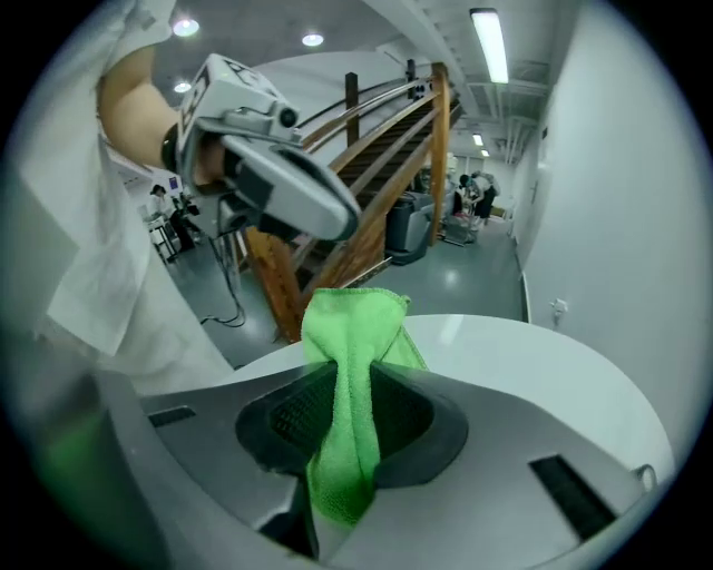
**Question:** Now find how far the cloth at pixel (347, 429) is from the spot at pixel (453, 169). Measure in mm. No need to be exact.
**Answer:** About 2846 mm.

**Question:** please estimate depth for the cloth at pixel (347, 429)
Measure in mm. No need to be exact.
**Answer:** It's about 95 mm away.

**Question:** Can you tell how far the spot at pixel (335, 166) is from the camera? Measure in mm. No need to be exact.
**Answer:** Around 803 mm.

